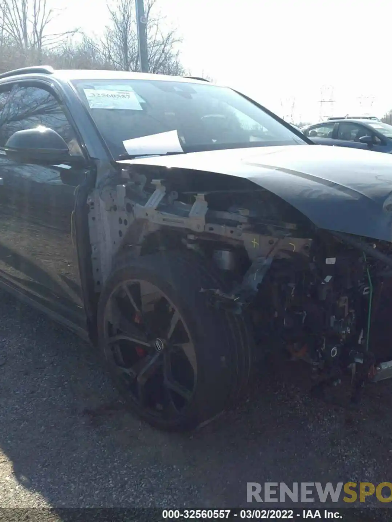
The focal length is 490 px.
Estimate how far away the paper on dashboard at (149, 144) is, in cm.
285.2
